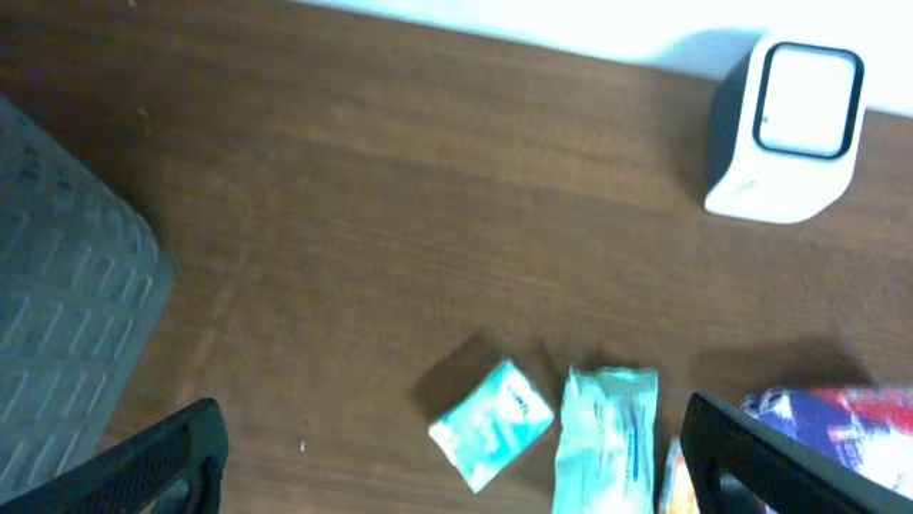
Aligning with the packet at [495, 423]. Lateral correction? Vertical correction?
Right: 2.7 cm, then down: 16.9 cm

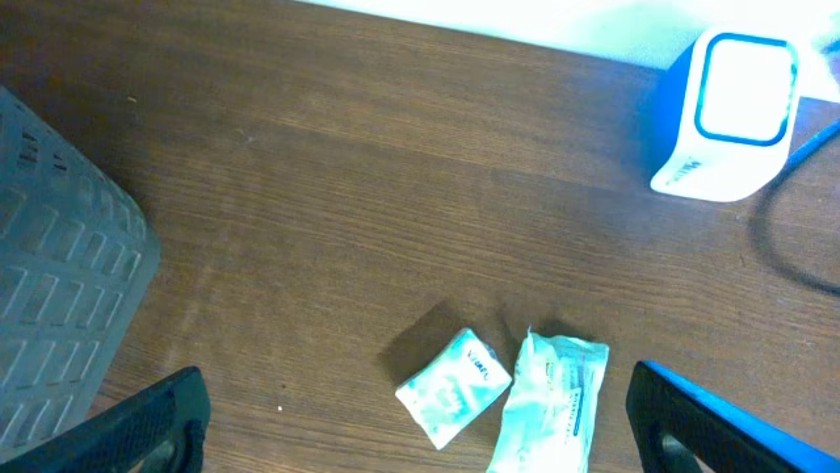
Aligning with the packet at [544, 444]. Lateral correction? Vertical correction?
Right: 8.8 cm, then down: 19.3 cm

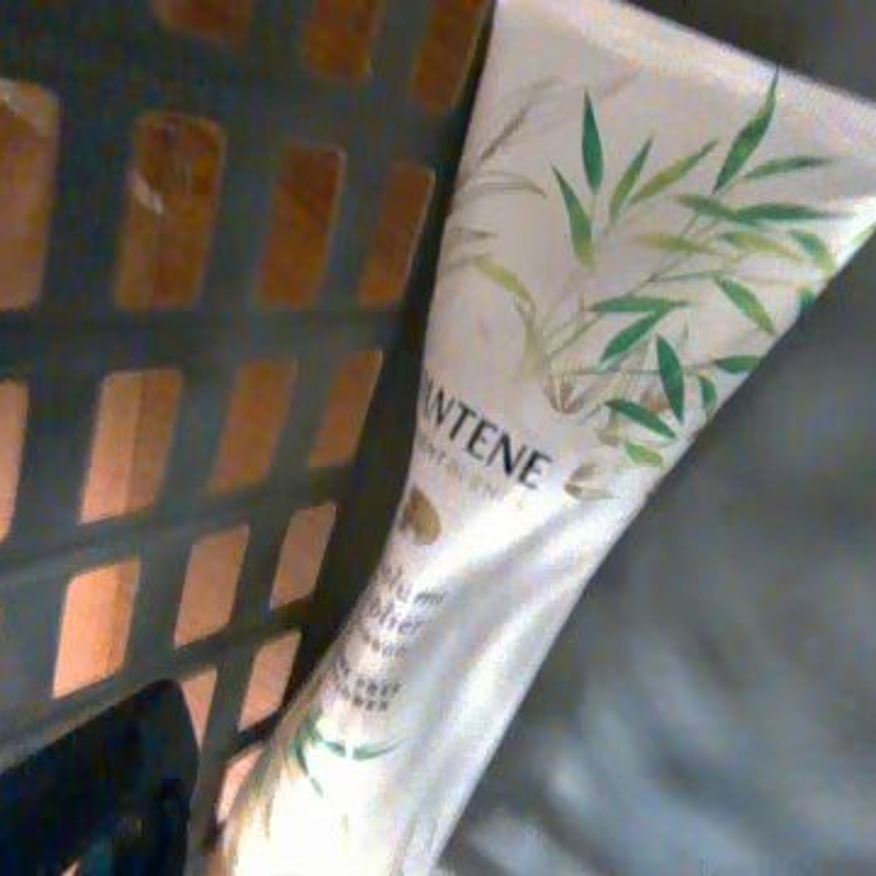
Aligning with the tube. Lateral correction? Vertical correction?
Right: 2.0 cm, then up: 5.6 cm

